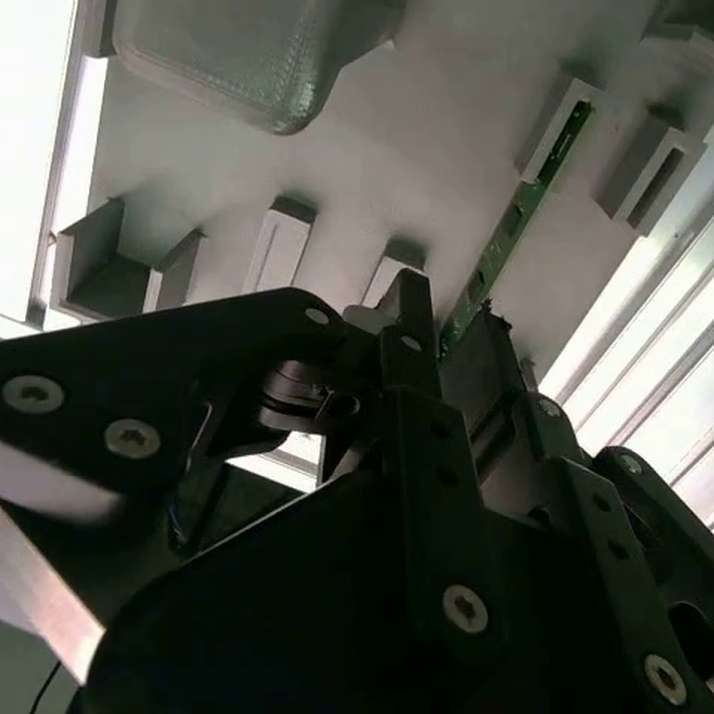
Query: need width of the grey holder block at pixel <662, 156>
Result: 23mm
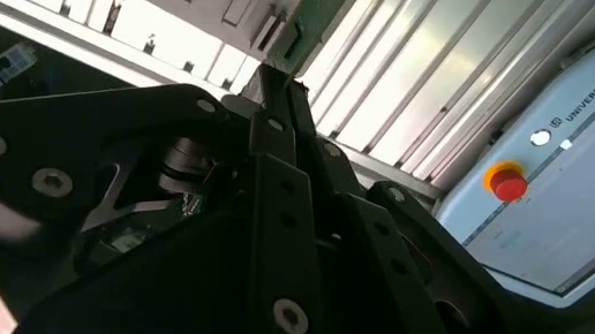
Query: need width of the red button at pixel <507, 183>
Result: 32mm
